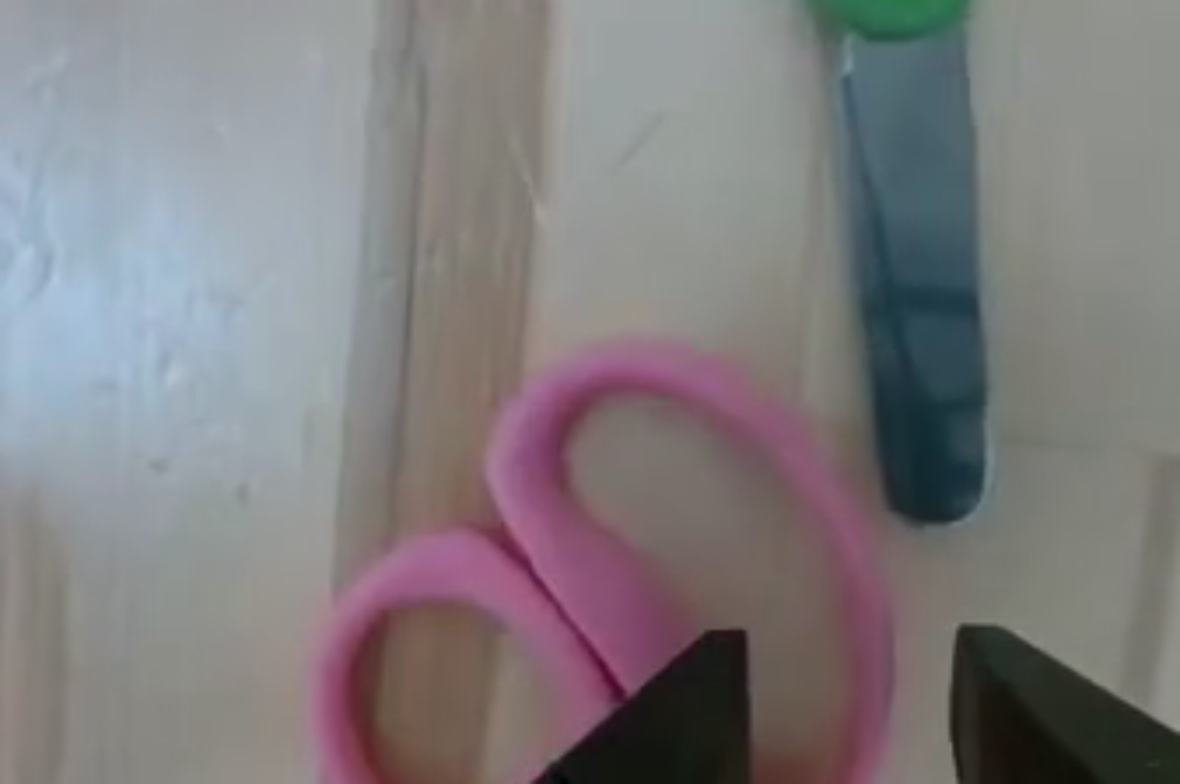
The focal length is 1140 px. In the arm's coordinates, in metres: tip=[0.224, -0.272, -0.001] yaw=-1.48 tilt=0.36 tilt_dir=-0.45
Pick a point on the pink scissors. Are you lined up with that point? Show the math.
Pink scissors: at (558, 579)
Spot straight below the gripper: (846, 669)
Offset right in the picture ≈ -0.029 m
Offset up in the picture ≈ 0.010 m
Picture right, in the arm's axes = (cos(yaw), sin(yaw)) = (cos(-1.48), sin(-1.48)) = (0.091, -0.996)
Picture up, in the arm's axes = (-sin(yaw), cos(yaw)) = (0.996, 0.091)
Move = offset right * picture right + offset up * picture up = -0.029 * (0.091, -0.996) + 0.010 * (0.996, 0.091) = (0.007, 0.030) m
Target = tip + move = (0.224, -0.272) + (0.007, 0.030) = (0.231, -0.242) m
Distance to move = sqrt(0.007^2 + 0.030^2) = 0.031 m
Lined up (within 0.02 m)? 0.031 >= 0.02, so no
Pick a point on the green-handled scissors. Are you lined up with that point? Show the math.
Green-handled scissors: at (901, 113)
Spot straight below the gripper: (846, 669)
Offset right in the picture ≈ 0.005 m
Offset up in the picture ≈ 0.056 m
Picture right, in the arm's axes = (cos(yaw), sin(yaw)) = (cos(-1.48), sin(-1.48)) = (0.091, -0.996)
Picture up, in the arm's axes = (-sin(yaw), cos(yaw)) = (0.996, 0.091)
Move = offset right * picture right + offset up * picture up = 0.005 * (0.091, -0.996) + 0.056 * (0.996, 0.091) = (0.056, 0.000) m
Target = tip + move = (0.224, -0.272) + (0.056, 0.000) = (0.280, -0.272) m
Distance to move = sqrt(0.056^2 + 0.000^2) = 0.056 m
Lined up (within 0.02 m)? 0.056 >= 0.02, so no
